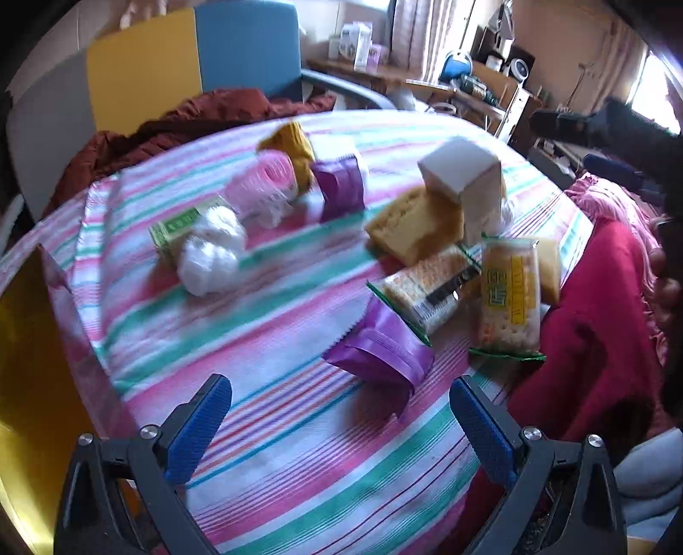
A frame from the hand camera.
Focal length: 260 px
**Which is the more distant of the pink roller at x=267, y=188 and the surface at x=226, y=138?**
the surface at x=226, y=138

**Which is the more distant of the striped cloth at x=265, y=448 and the white wad at x=211, y=252?**
the white wad

**Which is the more distant of the surface at x=492, y=223 and the purple pack at x=380, y=352?**
the surface at x=492, y=223

**Which is the more distant of the surface at x=456, y=272 and the surface at x=157, y=378?**
the surface at x=456, y=272

**Which is the more distant of the surface at x=336, y=436 and the green box at x=175, y=226?**
the green box at x=175, y=226

**the surface at x=316, y=465 further than 300 millimetres from cam
Answer yes or no.**
no

